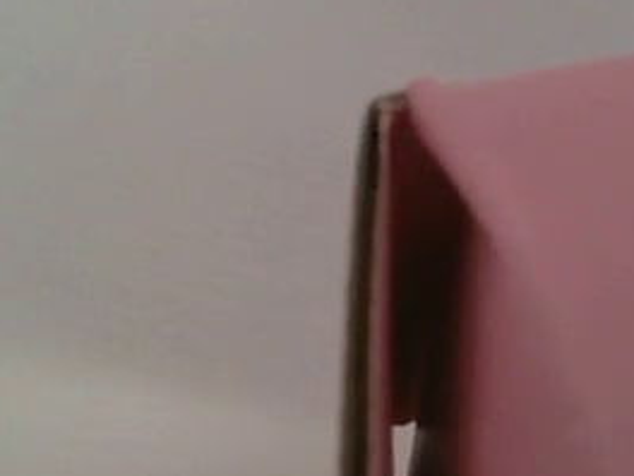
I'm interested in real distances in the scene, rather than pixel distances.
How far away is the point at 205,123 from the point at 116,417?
0.237 feet

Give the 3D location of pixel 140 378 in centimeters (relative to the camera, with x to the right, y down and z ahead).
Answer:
(-3.9, 3.1, 21.6)

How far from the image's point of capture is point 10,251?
214 millimetres

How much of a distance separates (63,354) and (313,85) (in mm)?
91

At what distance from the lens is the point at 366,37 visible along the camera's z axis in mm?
253

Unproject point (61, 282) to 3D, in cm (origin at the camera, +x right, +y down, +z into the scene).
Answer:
(-5.6, 1.0, 21.6)

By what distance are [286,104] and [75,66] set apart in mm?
51

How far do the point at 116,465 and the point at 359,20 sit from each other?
128 mm

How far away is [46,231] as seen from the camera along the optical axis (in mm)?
217

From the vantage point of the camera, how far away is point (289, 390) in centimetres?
22.6

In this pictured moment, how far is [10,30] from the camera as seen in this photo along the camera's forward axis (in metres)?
0.224

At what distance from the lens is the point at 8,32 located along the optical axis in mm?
224

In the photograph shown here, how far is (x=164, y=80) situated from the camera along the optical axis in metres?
0.233

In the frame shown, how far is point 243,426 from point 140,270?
43 mm

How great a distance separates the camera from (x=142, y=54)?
23.3cm

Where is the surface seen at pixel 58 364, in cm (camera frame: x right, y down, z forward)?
(-5.6, 2.7, 21.2)

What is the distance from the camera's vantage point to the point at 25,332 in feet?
0.692
